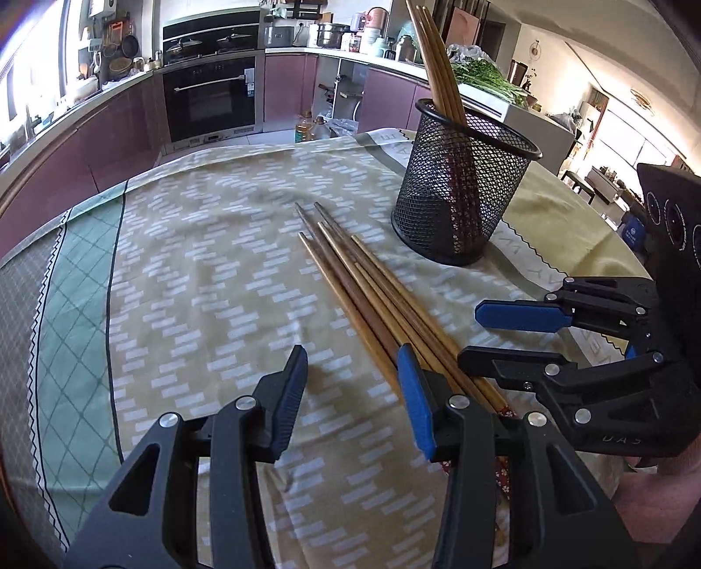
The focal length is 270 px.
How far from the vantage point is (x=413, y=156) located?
0.532ft

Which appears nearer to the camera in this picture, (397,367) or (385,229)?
(397,367)

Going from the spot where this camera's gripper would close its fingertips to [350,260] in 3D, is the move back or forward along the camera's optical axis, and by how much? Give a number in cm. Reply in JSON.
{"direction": "forward", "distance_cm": 4.0}

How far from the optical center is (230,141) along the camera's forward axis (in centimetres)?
185.1

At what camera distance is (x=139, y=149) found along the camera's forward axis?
3.729 ft

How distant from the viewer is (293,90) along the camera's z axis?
182.4 centimetres

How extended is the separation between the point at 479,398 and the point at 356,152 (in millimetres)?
270

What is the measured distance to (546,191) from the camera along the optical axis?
326 mm

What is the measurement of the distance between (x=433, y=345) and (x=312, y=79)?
2.323 metres

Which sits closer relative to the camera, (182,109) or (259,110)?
(182,109)

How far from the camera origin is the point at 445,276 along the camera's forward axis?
0.573ft

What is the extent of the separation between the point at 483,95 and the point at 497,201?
0.726m

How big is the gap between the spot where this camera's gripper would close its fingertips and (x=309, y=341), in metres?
0.023

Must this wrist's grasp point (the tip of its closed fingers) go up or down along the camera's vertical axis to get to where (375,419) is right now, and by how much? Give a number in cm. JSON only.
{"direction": "down", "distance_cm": 2.9}

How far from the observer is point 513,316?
0.136 meters

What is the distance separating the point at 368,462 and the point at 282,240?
144mm

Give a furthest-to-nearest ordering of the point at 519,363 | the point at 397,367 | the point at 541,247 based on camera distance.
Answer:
the point at 541,247 → the point at 397,367 → the point at 519,363

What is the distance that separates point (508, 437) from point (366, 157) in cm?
28.3

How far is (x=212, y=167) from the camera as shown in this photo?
0.220 metres

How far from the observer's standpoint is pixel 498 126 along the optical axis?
0.161 m

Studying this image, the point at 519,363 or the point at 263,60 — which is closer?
the point at 519,363

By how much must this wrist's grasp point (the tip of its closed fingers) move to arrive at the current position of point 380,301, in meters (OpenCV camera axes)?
(0.016, -0.024, 0.021)

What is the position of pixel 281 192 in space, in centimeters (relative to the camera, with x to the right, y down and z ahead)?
(-5.8, -7.4, 20.6)

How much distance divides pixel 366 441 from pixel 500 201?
0.157m

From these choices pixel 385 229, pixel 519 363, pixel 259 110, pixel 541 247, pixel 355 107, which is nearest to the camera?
pixel 519 363

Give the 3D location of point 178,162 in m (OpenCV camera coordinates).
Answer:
(-0.179, -0.124, 0.215)

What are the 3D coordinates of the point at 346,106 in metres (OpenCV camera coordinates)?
(-0.041, -1.115, 1.445)
